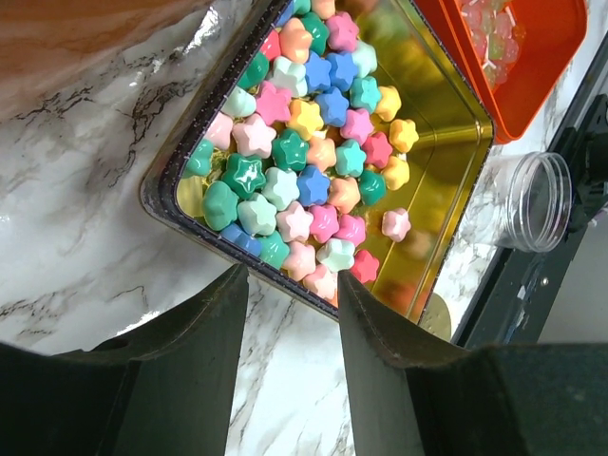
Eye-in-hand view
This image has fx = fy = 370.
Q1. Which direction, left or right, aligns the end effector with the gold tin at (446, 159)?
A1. right

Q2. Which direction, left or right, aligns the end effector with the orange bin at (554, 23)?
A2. right

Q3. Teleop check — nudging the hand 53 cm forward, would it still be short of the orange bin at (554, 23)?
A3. no

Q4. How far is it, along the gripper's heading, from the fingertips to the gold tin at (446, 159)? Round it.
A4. 0.14 m

